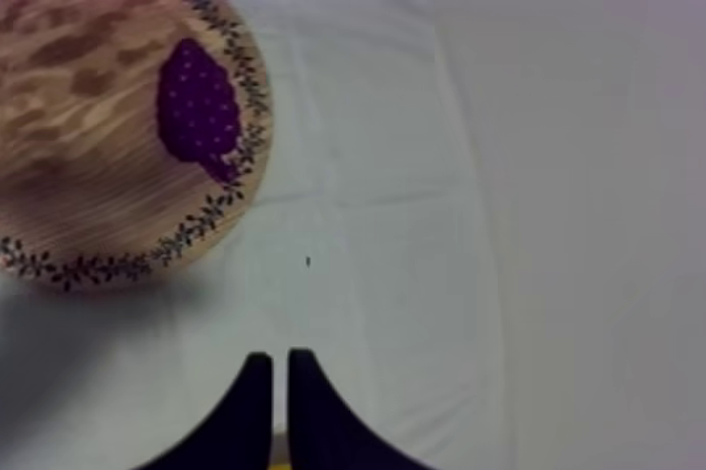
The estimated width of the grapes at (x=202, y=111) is 6.4 centimetres.
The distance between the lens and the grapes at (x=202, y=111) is 36.9 centimetres.
